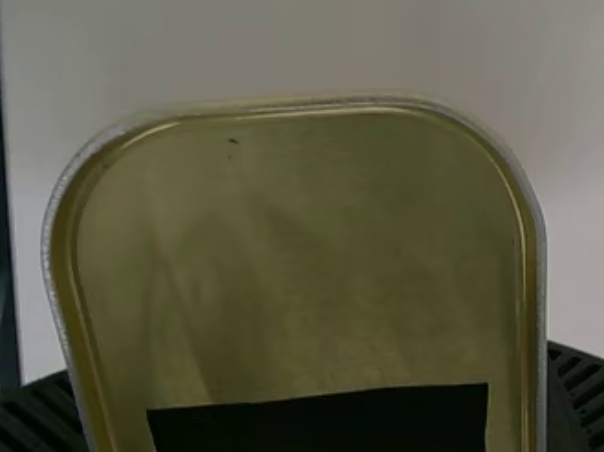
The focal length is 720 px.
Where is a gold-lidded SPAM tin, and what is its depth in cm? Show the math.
Pixel: (324, 295)
Edges: (85, 426), (544, 426)
Size in pixels = 544 - 85 = 459 px
Real size ≈ 5.6 cm
Depth = focal length × real size / size in pixels = 720 × 5.6 / 459 = 8.8 cm
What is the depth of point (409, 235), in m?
0.084
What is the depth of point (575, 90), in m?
0.173
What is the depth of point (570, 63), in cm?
17.1
